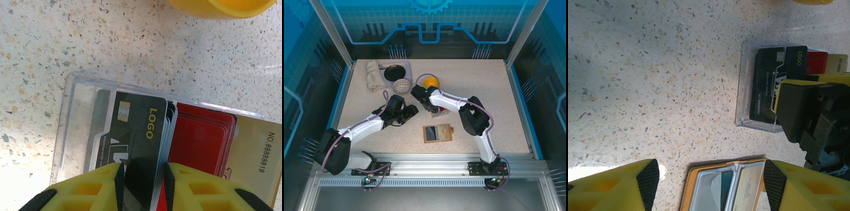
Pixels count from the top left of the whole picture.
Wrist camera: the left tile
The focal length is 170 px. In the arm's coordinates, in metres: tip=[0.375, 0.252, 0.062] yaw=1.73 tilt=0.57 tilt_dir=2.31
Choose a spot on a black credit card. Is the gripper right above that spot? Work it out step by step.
Black credit card: at (132, 132)
Spot straight below the gripper: (144, 171)
Gap right in the picture ≈ -0.004 m
Gap up in the picture ≈ 0.021 m
Picture right, in the arm's axes = (cos(yaw), sin(yaw)) = (cos(1.73), sin(1.73)) = (-0.159, 0.987)
Picture up, in the arm's axes = (-sin(yaw), cos(yaw)) = (-0.987, -0.159)
Move = gap right × picture right + gap up × picture up = -0.004 × (-0.159, 0.987) + 0.021 × (-0.987, -0.159) = (-0.020, -0.007) m
New position = tip + move = (0.375, 0.252) + (-0.020, -0.007) = (0.355, 0.245) m
Distance to move = √((-0.020)² + (-0.007)²) = 0.021 m
Lined up (within 0.02 m)? 0.021 ≥ 0.02, so no
